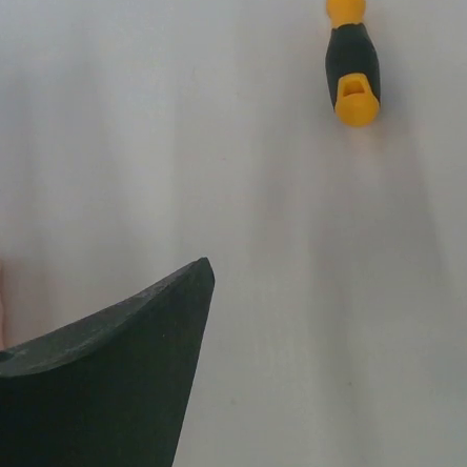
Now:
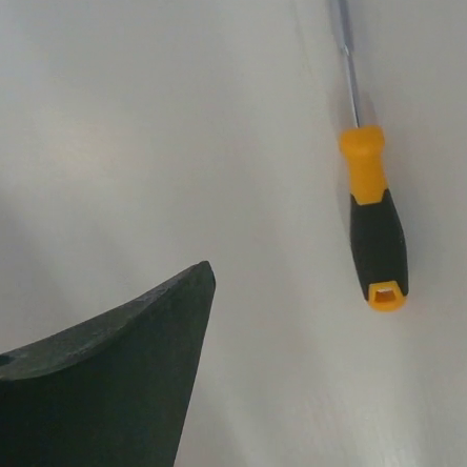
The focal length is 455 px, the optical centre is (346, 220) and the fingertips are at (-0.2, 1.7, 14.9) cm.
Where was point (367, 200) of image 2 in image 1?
[343, 23]
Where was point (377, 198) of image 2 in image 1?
[351, 22]
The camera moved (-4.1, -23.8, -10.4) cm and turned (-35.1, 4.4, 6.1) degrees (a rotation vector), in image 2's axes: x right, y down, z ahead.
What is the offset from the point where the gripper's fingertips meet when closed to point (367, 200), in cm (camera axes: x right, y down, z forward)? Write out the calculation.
Match in image 1: (343, 23)
Lens distortion: small
Without the rotation = (343, 23) rotated by (35.1, -4.4, -6.1) degrees = (231, -521)
Disparity in y = -521 − 200 = -721 px
Pixels from centre = -521 − 220 = -741 px
Depth = (focal length × move down − pixels from centre × move ahead) ÷ disparity = (455 × (-23.8) − (-741) × (-10.4)) ÷ (-721) = (-10829 − 7706.4) ÷ (-721) = -18535.4 ÷ (-721) = 25.7 cm
Right of the camera = (x − centre x) × depth ÷ focal length = (367 − 346) × 25.7 ÷ 455 = 1.2 cm
Down from the camera = (y − centre y) × depth ÷ focal length = (200 − 220) × 25.7 ÷ 455 = -1.1 cm
From the fingertips = (right, down, depth) − fingertips = (1.2, -1.1, 25.7) − (-0.2, 1.7, 14.9) = (1.4, -2.8, 10.8) cm
Would the fingertips close on that exact spot? no
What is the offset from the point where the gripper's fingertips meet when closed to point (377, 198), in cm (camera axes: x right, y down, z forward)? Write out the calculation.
Match in image 1: (351, 22)
Lens distortion: small
Without the rotation = (351, 22) rotated by (35.1, -4.4, -6.1) degrees = (245, -525)
Disparity in y = -525 − 198 = -723 px
Pixels from centre = -525 − 220 = -745 px
Depth = (focal length × move down − pixels from centre × move ahead) ÷ disparity = (455 × (-23.8) − (-745) × (-10.4)) ÷ (-723) = (-10829 − 7748) ÷ (-723) = -18577 ÷ (-723) = 25.7 cm
Right of the camera = (x − centre x) × depth ÷ focal length = (377 − 346) × 25.7 ÷ 455 = 1.8 cm
Down from the camera = (y − centre y) × depth ÷ focal length = (198 − 220) × 25.7 ÷ 455 = -1.2 cm
From the fingertips = (right, down, depth) − fingertips = (1.8, -1.2, 25.7) − (-0.2, 1.7, 14.9) = (2.0, -2.9, 10.8) cm
Would the fingertips close on that exact spot? no
